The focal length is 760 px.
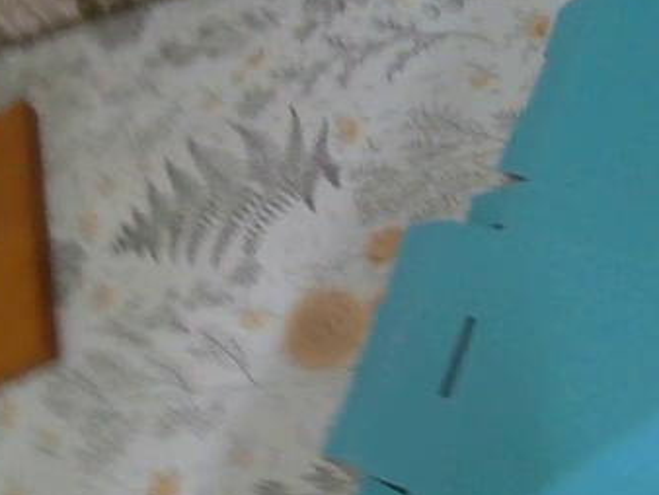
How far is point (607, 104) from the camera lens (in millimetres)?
376

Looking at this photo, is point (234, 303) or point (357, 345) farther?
point (234, 303)

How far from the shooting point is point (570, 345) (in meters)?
0.328

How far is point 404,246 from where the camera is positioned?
0.393 meters

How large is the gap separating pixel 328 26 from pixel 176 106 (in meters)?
0.113

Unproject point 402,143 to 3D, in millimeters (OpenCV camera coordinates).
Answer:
(41, -57, 433)

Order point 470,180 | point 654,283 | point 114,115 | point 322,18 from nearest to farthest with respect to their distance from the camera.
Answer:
1. point 654,283
2. point 470,180
3. point 322,18
4. point 114,115

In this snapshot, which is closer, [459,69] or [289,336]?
[289,336]

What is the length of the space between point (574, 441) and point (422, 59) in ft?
0.791

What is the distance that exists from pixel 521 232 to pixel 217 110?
23.0 centimetres

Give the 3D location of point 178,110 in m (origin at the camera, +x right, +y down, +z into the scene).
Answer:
(-0.100, -0.090, 0.515)

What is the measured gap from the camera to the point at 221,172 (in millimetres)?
477

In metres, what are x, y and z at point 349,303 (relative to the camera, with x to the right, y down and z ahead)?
(0.011, 0.030, 0.402)

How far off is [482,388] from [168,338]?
0.192 metres

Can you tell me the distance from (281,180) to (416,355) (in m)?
0.153

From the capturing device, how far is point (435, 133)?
1.401 feet

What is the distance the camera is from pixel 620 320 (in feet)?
1.066

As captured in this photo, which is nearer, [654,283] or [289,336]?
[654,283]

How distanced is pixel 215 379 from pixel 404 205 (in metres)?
0.140

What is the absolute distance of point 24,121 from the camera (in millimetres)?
548

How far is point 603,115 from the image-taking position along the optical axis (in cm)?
37.4

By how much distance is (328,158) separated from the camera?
0.448m

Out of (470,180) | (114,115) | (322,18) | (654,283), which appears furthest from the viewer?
(114,115)
